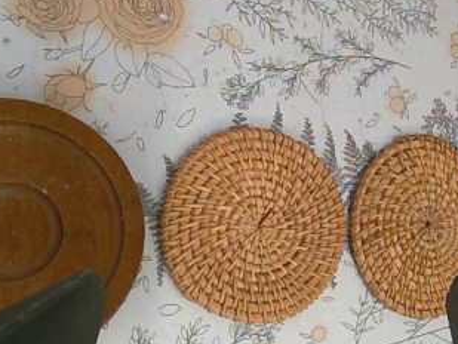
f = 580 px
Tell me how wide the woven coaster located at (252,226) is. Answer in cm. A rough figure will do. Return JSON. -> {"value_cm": 10}
